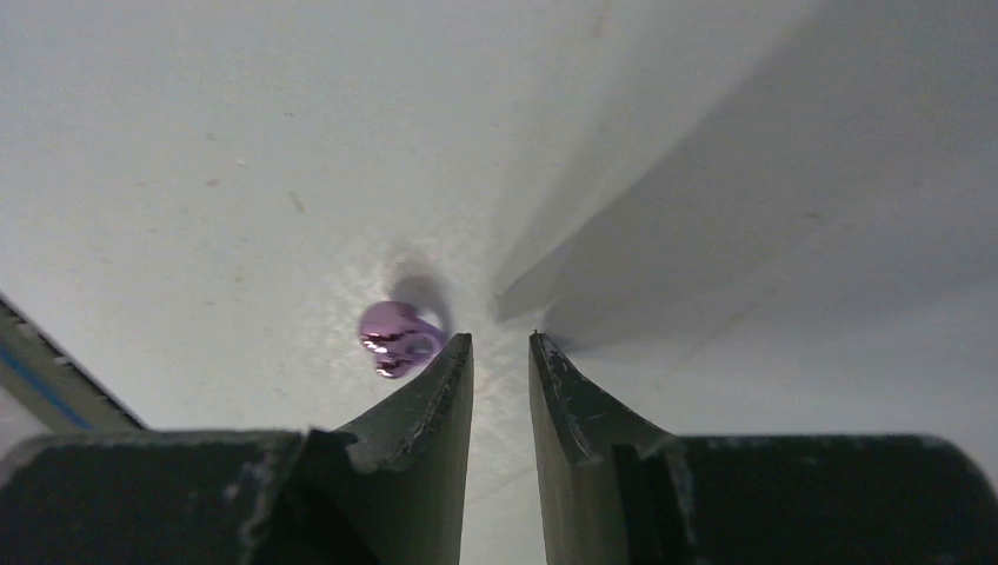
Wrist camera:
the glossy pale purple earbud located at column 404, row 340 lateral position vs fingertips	Left by 3.2 centimetres
